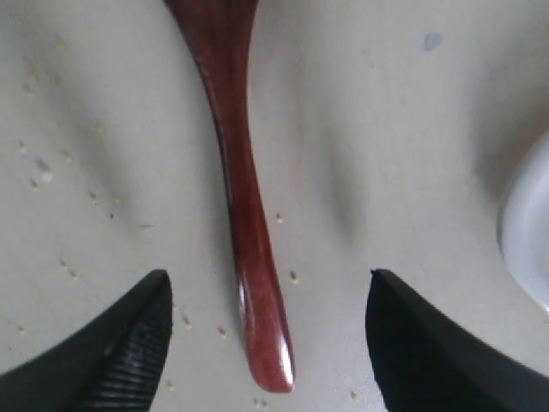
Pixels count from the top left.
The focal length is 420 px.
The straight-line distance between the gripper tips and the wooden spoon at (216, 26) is 7 centimetres.
